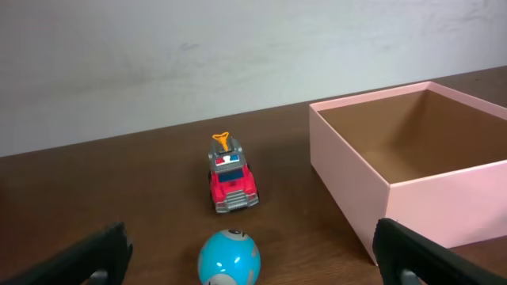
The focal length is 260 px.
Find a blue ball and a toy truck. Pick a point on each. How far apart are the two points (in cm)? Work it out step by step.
Blue ball: at (228, 257), depth ≈ 22.6 cm
Toy truck: at (230, 181), depth ≈ 33.6 cm
Difference in the image plane ≈ 5.2 cm
Depth difference = 33.6 - 22.6 = 11.0 cm
Total distance = sqrt(difference in the image plane^2 + depth difference^2) = sqrt(5.2^2 + 11.0^2) = 12.2 cm
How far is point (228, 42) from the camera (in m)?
0.556
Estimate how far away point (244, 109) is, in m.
0.635
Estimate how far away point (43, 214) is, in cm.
39.9
